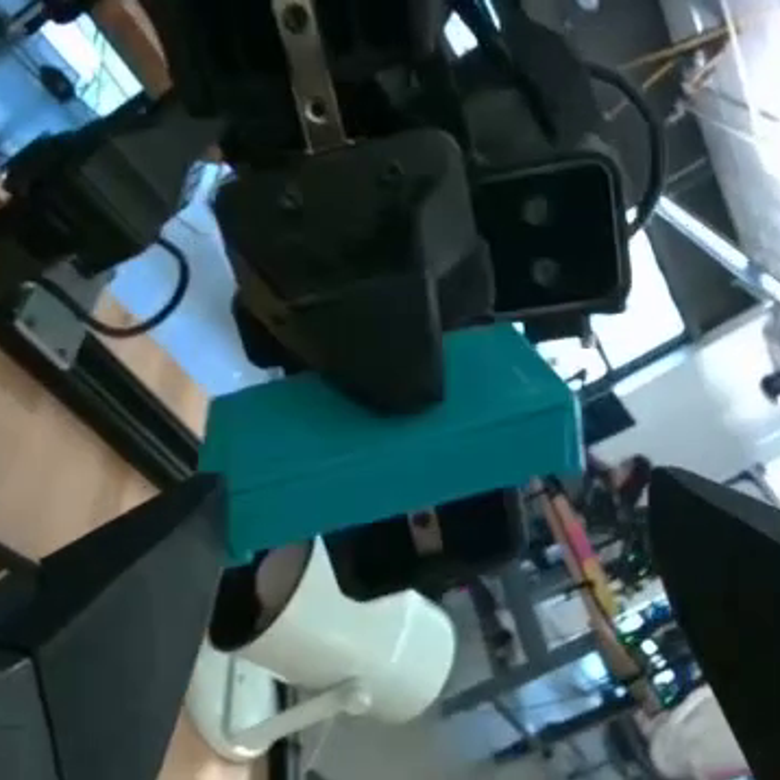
To point the jaws dead-on at the teal box near (330, 467), how much should they move horizontally and vertically in the gripper's own frame? Roughly is fine.
left 2 centimetres / up 0 centimetres
